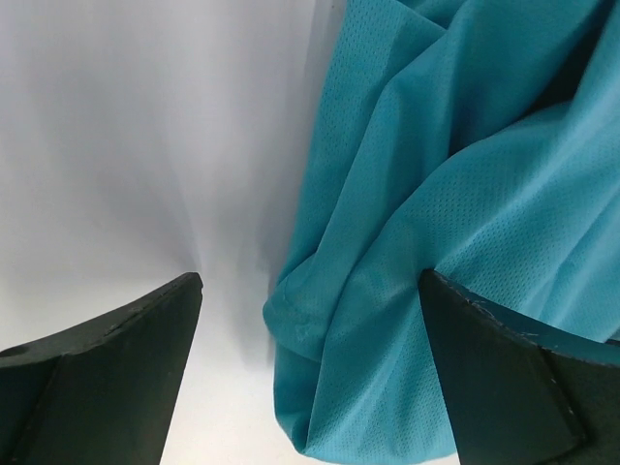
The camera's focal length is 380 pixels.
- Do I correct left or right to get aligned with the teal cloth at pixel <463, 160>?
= right
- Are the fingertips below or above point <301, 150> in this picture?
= below
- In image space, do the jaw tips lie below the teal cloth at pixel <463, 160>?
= yes
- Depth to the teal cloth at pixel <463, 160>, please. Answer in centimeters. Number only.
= 11.3
